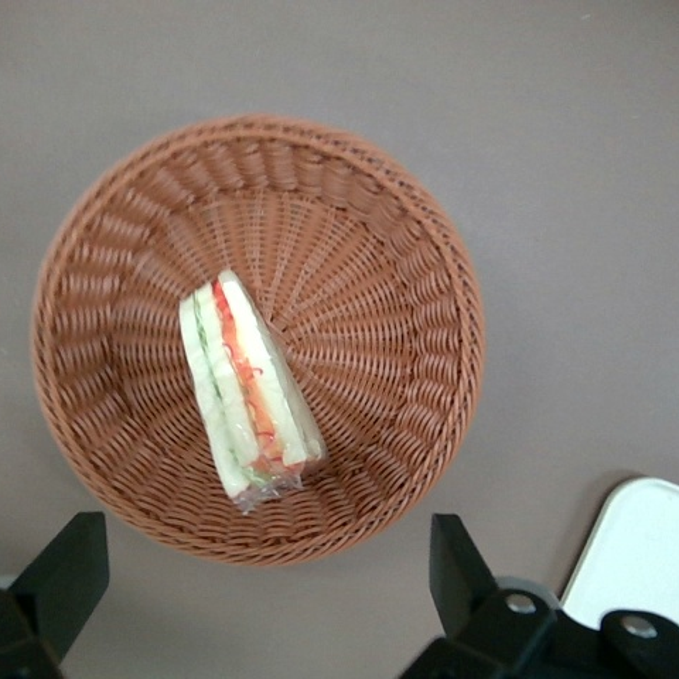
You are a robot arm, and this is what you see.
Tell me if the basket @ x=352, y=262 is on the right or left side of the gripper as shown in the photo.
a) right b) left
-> a
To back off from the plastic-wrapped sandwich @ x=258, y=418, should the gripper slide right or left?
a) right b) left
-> a
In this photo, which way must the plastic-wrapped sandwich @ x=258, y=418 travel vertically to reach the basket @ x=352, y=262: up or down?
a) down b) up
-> b
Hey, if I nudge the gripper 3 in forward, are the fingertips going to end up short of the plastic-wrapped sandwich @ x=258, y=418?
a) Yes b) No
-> a
